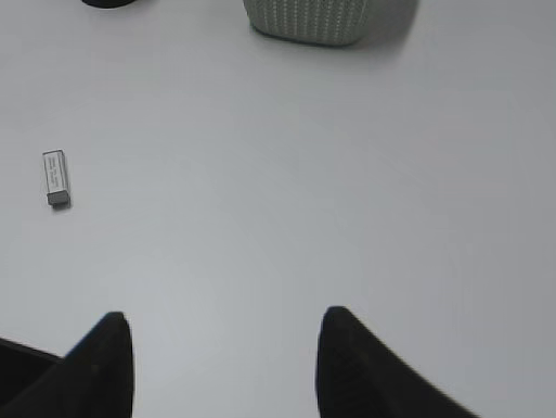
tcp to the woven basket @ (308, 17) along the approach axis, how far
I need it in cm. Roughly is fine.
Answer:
Roughly 44 cm.
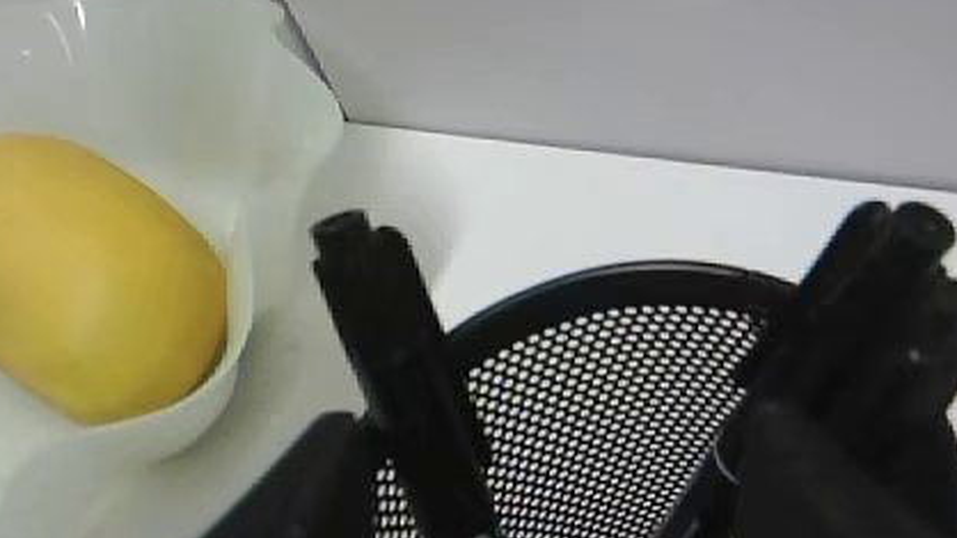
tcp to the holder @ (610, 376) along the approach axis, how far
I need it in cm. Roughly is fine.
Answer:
Roughly 4 cm.
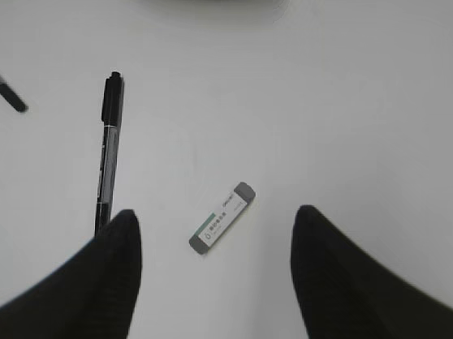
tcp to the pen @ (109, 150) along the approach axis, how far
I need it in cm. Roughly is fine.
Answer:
Roughly 19 cm.
